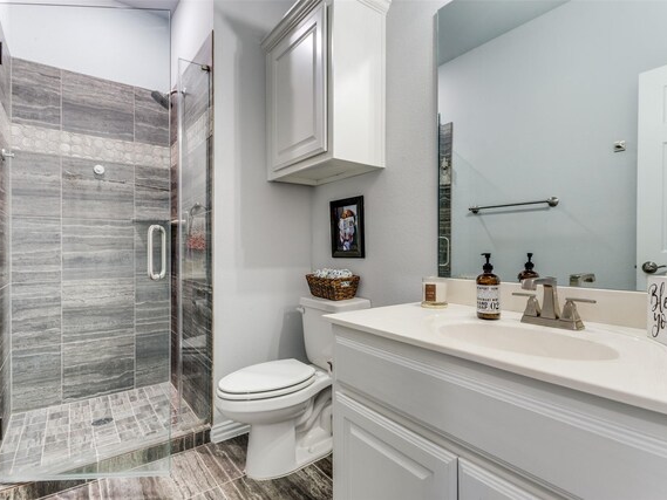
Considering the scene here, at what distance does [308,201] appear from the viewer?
90.2 inches

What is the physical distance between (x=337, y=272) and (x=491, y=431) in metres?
1.25

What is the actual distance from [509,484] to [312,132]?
1.51 meters

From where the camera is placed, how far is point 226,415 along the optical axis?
5.07ft

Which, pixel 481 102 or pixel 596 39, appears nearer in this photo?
pixel 596 39

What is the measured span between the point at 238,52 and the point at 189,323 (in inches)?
62.7

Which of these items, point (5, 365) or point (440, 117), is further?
point (5, 365)

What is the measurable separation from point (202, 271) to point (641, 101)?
6.55ft

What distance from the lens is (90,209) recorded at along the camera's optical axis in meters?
1.95

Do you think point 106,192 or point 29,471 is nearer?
point 29,471

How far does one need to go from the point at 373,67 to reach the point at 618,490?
68.1 inches

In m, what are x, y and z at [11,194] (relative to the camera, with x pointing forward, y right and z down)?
(1.74, -1.54, -0.26)

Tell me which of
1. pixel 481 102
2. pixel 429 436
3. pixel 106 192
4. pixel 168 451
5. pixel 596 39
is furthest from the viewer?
pixel 106 192

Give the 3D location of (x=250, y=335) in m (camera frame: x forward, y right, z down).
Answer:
(2.05, -0.48, 0.49)

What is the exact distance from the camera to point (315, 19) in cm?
165

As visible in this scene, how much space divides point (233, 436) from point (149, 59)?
7.13 ft

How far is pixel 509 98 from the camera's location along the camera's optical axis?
49.7 inches

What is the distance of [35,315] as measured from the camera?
183cm

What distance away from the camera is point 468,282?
137 centimetres

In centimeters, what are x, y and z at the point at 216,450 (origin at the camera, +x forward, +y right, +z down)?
(186, -61, 105)

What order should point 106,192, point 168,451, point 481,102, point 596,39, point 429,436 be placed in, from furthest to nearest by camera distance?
point 106,192, point 168,451, point 481,102, point 596,39, point 429,436

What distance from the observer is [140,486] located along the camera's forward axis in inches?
61.9

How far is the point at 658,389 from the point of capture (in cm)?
53
